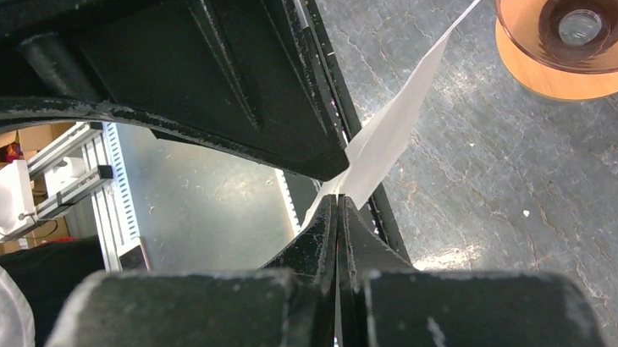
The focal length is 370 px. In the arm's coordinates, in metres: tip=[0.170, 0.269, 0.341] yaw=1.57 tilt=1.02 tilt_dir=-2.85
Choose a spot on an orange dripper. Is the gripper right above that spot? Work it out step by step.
Orange dripper: at (590, 20)
Spot straight below the gripper: (454, 191)
Offset right in the picture ≈ 0.127 m
Offset up in the picture ≈ 0.137 m
Picture right, in the arm's axes = (cos(yaw), sin(yaw)) = (cos(1.57), sin(1.57)) = (0.001, 1.000)
Picture up, in the arm's axes = (-sin(yaw), cos(yaw)) = (-1.000, 0.001)
Move = offset right × picture right + offset up × picture up = 0.127 × (0.001, 1.000) + 0.137 × (-1.000, 0.001) = (-0.137, 0.127) m
New position = tip + move = (0.170, 0.269) + (-0.137, 0.127) = (0.033, 0.396) m
Length of the move = √((-0.137)² + 0.127²) = 0.187 m
Lined up (within 0.02 m)? 0.187 ≥ 0.02, so no
